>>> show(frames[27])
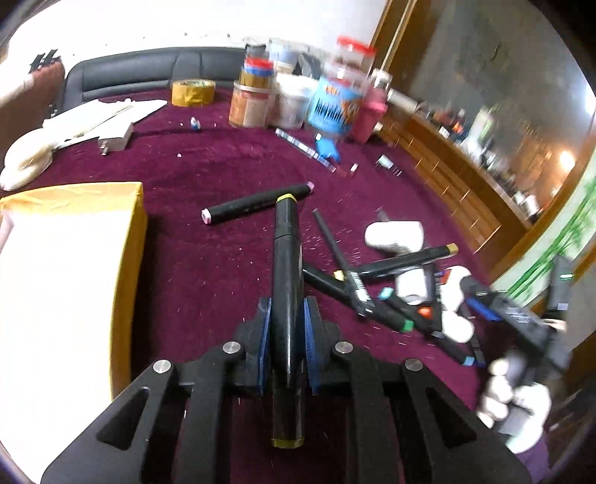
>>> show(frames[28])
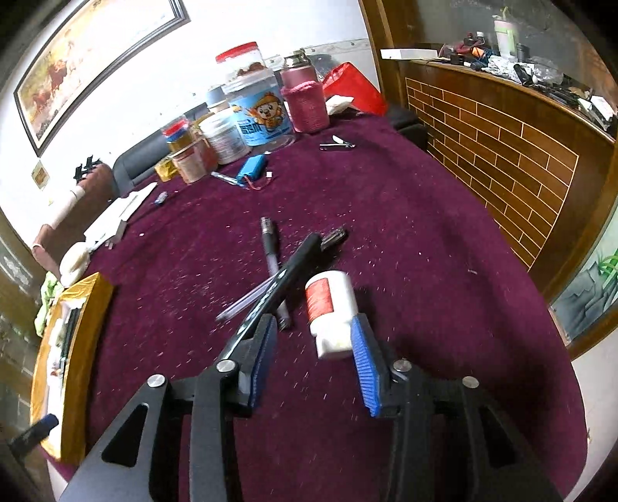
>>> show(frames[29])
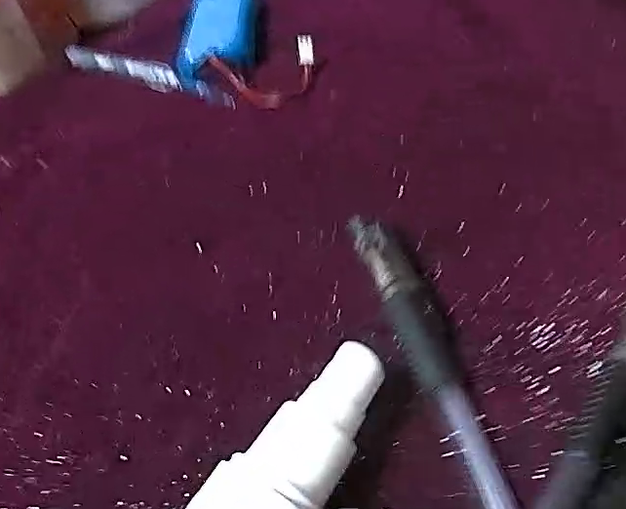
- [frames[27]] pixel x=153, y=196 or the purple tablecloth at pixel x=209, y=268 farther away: Pixel x=153, y=196
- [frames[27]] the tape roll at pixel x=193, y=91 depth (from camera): 40.3 cm
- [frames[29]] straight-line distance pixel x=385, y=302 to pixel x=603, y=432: 7.1 cm
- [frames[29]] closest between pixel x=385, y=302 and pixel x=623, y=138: Pixel x=385, y=302
